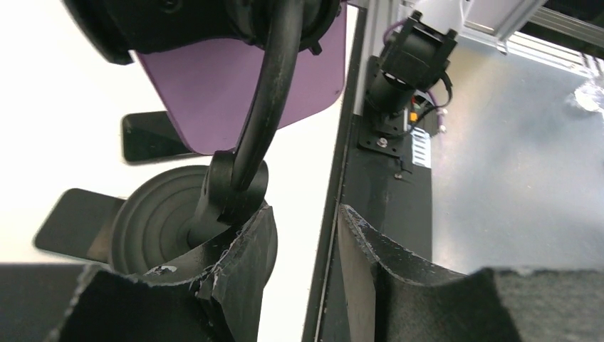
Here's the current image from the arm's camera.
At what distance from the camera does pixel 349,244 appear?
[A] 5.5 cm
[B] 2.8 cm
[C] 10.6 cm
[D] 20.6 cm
C
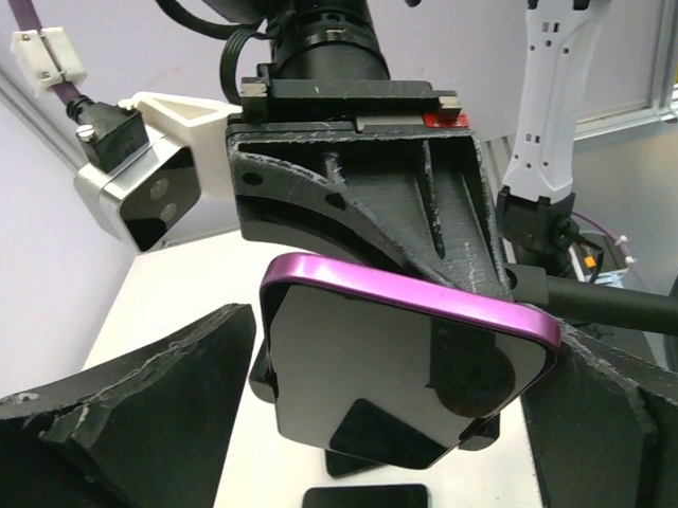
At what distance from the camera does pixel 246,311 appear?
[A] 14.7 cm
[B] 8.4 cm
A
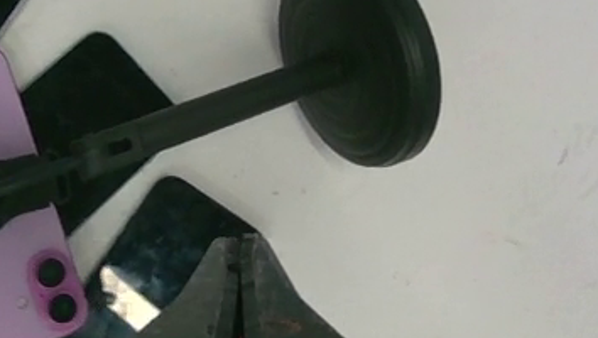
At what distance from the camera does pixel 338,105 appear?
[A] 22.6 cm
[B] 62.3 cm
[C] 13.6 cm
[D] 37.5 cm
D
